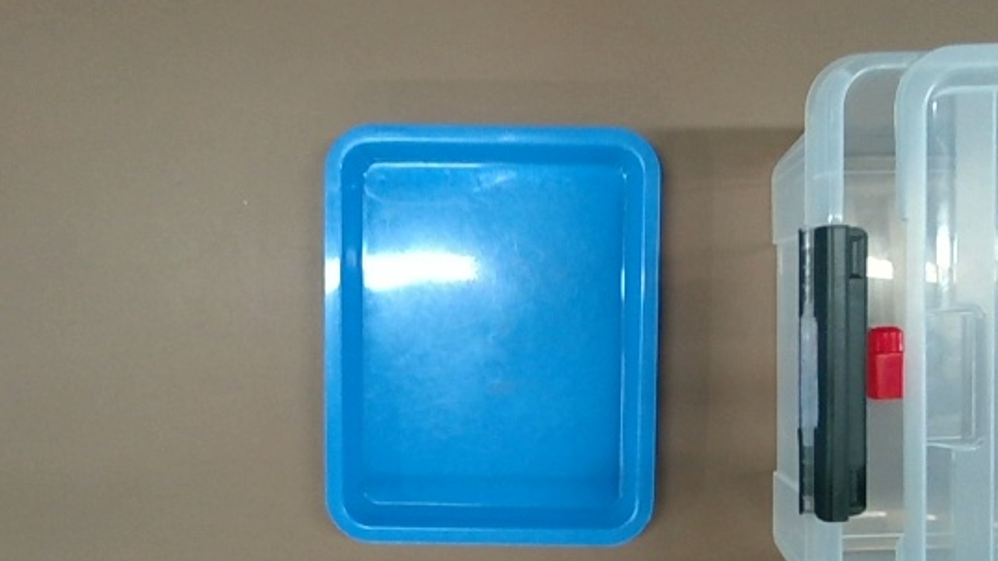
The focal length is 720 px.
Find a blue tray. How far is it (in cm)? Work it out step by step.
Location: (493, 253)
Edges: (492, 129), (492, 541)
Size in pixels = 541 - 129 = 412 px
Real size ≈ 33.0 cm
Depth = focal length × real size / size in pixels = 720 × 33.0 / 412 = 57.7 cm
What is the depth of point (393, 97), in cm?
58.7
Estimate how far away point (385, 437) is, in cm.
60.5
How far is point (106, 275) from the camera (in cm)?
59.3
